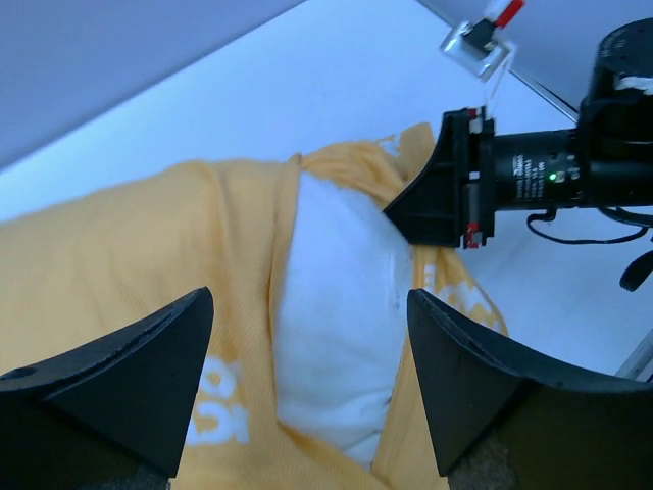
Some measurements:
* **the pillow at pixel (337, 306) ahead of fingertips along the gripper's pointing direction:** 2.3 in
